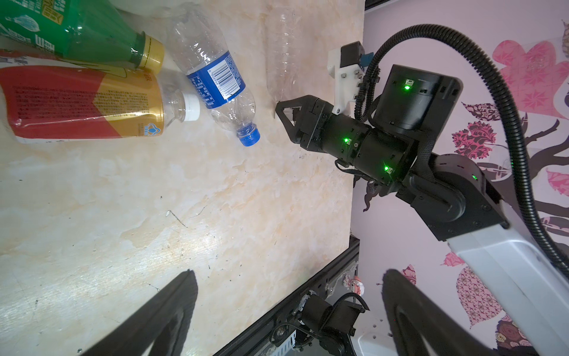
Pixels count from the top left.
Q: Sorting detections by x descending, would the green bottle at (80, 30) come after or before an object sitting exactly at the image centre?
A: after
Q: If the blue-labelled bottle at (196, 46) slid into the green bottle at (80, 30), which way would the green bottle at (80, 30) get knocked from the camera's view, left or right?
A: left
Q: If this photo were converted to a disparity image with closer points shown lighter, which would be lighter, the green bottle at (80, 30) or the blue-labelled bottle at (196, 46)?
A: the green bottle
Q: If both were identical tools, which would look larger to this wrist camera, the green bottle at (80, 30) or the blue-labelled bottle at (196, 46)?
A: the green bottle
